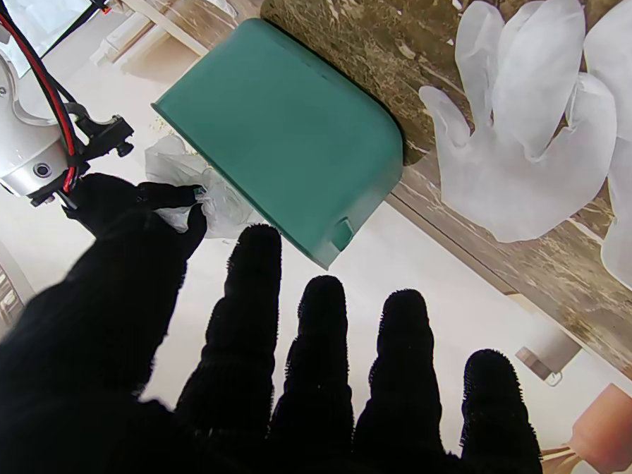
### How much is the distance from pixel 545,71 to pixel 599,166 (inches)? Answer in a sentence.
The 3D distance between pixel 545,71 and pixel 599,166 comes to 2.4 inches.

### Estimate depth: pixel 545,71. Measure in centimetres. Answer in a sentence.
From the viewpoint of this photo, pixel 545,71 is 17.9 centimetres away.

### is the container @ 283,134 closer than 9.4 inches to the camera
No.

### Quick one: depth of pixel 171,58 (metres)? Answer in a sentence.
From the viewpoint of this photo, pixel 171,58 is 0.918 metres away.

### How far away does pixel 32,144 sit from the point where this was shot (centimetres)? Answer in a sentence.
The depth of pixel 32,144 is 30.5 centimetres.

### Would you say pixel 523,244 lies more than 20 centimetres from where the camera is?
Yes.

